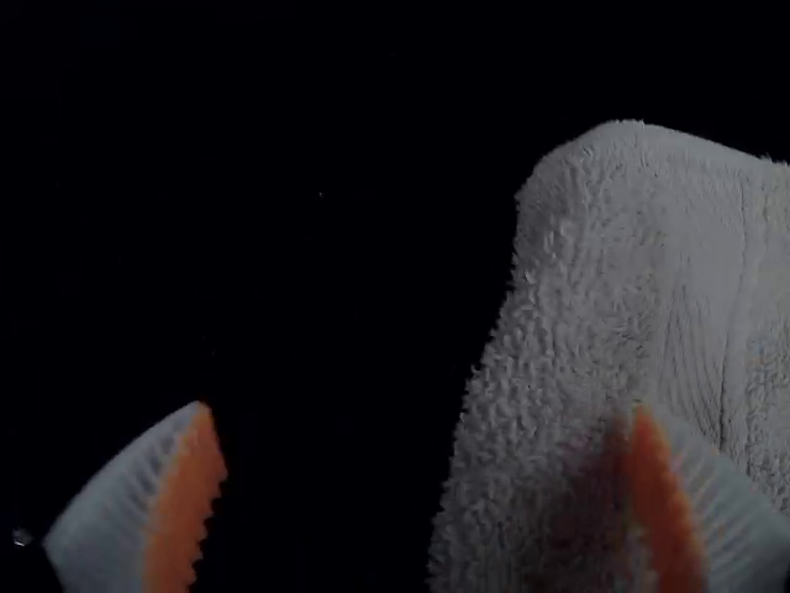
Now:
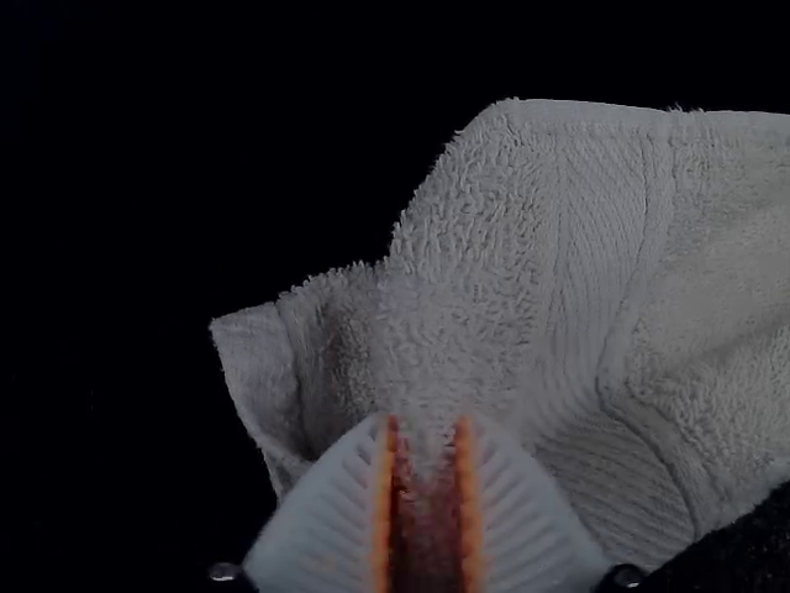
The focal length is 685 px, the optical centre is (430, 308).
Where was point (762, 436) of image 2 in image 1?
out of view
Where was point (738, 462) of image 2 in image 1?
out of view
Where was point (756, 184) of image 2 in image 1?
out of view
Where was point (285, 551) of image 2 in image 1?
moved
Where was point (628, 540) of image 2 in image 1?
out of view
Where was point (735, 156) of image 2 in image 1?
out of view
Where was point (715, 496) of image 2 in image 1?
out of view
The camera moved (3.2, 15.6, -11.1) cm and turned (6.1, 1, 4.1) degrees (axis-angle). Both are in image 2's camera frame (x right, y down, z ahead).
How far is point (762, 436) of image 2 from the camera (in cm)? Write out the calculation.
Match in image 1: out of view, so can't triangulate
Estimated depth ≈ 14.9 cm
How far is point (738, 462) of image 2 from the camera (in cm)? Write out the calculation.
Match in image 1: out of view, so can't triangulate
Estimated depth ≈ 14.7 cm
